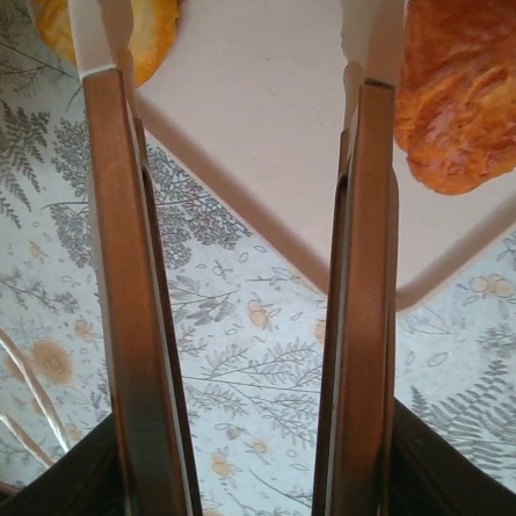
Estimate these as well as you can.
planar fingertip move to the tray at (259, 93):
right: 3 mm / up: 45 mm
fingertip plane to the tray at (259, 93):
162 mm
